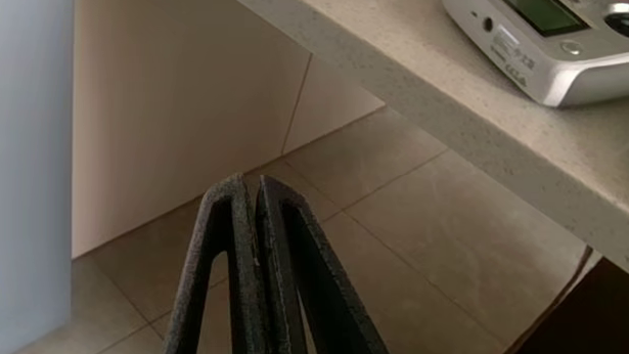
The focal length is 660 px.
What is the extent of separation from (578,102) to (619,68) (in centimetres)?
3.6

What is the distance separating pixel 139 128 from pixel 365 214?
70.2 cm

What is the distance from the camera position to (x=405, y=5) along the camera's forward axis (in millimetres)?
643

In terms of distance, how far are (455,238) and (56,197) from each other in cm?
101.4

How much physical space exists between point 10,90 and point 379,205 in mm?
1073

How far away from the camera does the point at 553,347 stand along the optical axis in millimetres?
1264

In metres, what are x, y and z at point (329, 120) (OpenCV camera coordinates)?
(0.029, -0.138, 1.658)

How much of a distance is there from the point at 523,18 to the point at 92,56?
2.036ft

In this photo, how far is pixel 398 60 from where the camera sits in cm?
56.7

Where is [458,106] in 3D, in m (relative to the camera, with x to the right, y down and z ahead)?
(0.108, -0.054, 0.545)

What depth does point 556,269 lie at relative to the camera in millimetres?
1661

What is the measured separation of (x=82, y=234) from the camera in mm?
1198

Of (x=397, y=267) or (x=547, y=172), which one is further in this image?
(x=397, y=267)

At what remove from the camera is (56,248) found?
3.349 ft

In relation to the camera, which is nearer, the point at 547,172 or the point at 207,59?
the point at 547,172

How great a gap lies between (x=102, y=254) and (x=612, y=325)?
37.50 inches

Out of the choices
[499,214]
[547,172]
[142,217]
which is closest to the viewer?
[547,172]

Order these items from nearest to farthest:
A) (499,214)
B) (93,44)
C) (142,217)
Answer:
(93,44)
(142,217)
(499,214)

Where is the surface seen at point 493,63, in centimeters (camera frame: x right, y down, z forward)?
(14.7, -9.5, 60.0)

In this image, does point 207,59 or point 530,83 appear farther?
point 207,59

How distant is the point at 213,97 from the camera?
1.23 meters

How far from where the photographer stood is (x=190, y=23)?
106.7 centimetres

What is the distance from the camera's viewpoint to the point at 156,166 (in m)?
1.23
